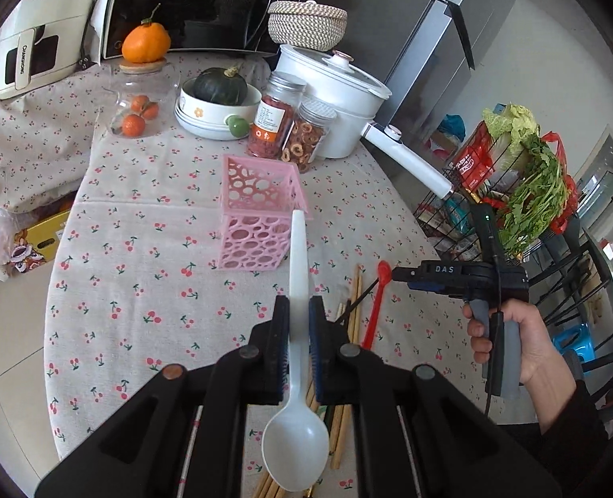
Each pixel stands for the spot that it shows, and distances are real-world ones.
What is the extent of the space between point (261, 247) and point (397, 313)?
0.204 m

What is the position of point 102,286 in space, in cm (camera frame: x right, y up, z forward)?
(-20.3, -3.9, 18.1)

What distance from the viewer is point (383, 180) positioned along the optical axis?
0.516m

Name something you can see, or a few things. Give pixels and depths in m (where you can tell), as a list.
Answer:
- white pot [333, 94]: 0.337 m
- pink perforated basket [261, 214]: 0.186 m
- white plastic spoon [297, 430]
- dark squash [219, 87]: 0.317 m

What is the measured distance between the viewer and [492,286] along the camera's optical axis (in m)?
0.189

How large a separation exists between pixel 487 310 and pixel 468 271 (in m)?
0.053

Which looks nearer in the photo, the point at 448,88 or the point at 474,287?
the point at 474,287

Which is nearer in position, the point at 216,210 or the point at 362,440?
the point at 362,440

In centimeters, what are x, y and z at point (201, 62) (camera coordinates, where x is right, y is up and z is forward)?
(-24.9, 44.6, 42.2)

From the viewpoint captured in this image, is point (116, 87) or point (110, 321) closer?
point (110, 321)

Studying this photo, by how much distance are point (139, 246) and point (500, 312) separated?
1.267 ft

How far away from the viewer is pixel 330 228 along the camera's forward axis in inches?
14.10

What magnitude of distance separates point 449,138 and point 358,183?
2362 millimetres

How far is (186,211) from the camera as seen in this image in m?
0.274

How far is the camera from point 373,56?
0.510 meters

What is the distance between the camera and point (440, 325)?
321 mm

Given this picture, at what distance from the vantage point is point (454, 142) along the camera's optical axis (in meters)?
2.058

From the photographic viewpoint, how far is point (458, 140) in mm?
2042
